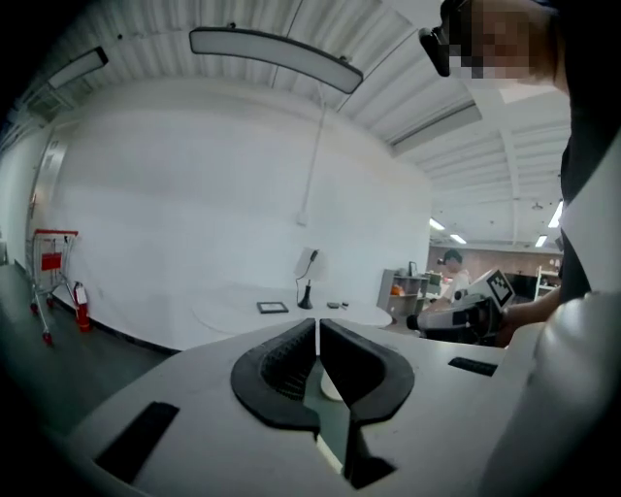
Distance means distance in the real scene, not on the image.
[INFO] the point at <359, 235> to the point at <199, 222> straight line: 141 centimeters
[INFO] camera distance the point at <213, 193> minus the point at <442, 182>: -98 centimeters
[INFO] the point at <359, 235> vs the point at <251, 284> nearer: the point at <251, 284>
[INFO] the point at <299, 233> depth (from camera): 121 centimeters
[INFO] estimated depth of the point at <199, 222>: 94 centimeters
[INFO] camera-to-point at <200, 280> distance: 94 centimeters
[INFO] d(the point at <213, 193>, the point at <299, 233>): 75 centimeters
